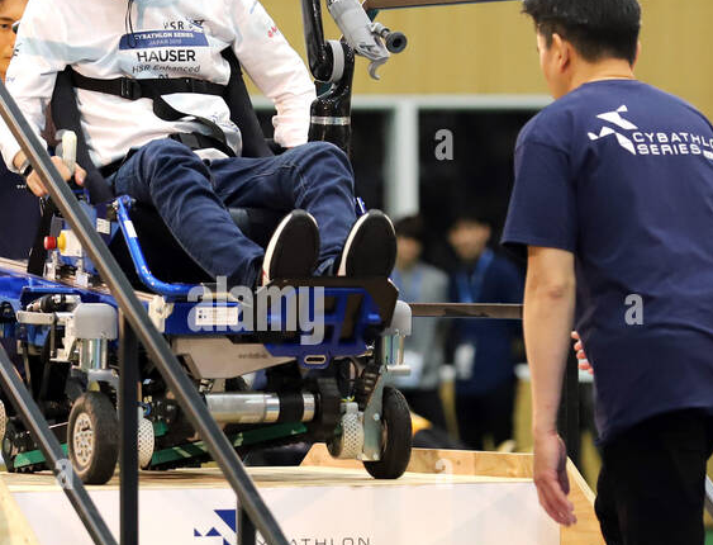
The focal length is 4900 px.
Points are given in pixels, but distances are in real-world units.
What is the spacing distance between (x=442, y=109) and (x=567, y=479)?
22385mm

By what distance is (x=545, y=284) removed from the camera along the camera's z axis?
1030cm

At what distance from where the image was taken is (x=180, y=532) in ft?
38.1

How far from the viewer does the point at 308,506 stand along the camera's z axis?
11.6 metres

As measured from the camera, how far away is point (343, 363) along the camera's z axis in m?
12.2

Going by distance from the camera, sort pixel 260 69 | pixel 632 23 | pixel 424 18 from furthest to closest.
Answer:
pixel 424 18 > pixel 260 69 > pixel 632 23

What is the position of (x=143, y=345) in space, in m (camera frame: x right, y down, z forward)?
(-0.46, 0.16, 10.63)

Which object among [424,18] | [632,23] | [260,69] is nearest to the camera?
[632,23]

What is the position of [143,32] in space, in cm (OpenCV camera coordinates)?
(-55, -62, 1267)

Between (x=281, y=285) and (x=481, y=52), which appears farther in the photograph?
(x=481, y=52)

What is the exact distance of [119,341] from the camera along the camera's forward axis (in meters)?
11.0

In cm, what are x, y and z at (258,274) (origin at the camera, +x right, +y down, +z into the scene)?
(-23, 0, 1142)

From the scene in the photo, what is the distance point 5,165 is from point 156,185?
210 cm

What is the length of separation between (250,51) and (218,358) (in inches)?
55.8

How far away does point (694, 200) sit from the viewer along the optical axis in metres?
10.5

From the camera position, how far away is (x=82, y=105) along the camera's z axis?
1269 centimetres

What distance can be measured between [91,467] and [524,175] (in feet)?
5.86

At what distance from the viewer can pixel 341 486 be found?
11.7m

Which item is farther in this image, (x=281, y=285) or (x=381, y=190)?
(x=381, y=190)

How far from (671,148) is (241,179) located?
2.00 meters

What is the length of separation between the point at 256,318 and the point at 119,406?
1.25 m

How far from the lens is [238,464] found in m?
9.38

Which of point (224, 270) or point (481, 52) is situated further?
point (481, 52)
